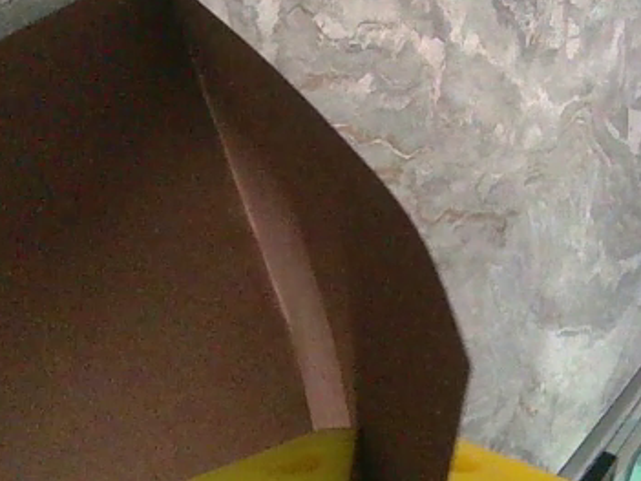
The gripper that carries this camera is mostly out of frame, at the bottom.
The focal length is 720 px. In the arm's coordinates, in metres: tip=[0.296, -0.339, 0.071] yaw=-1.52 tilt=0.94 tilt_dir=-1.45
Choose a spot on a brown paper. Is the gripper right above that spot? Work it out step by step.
Brown paper: pixel (94, 267)
Going straight down, the gripper lands at: (132, 338)
Gap right in the image ≈ -0.004 m
Gap up in the image ≈ 0.015 m
Image right, in the arm's axes = (cos(yaw), sin(yaw)) = (cos(-1.52), sin(-1.52)) = (0.051, -0.999)
Image up, in the arm's axes = (-sin(yaw), cos(yaw)) = (0.999, 0.051)
Move = gap right * image right + gap up * image up = -0.004 * (0.051, -0.999) + 0.015 * (0.999, 0.051) = (0.015, 0.005) m
Goal = tip + move = (0.296, -0.339) + (0.015, 0.005) = (0.311, -0.334) m
Distance to move = sqrt(0.015^2 + 0.005^2) = 0.016 m
Lined up (within 0.02 m)? 0.016 < 0.02, so yes
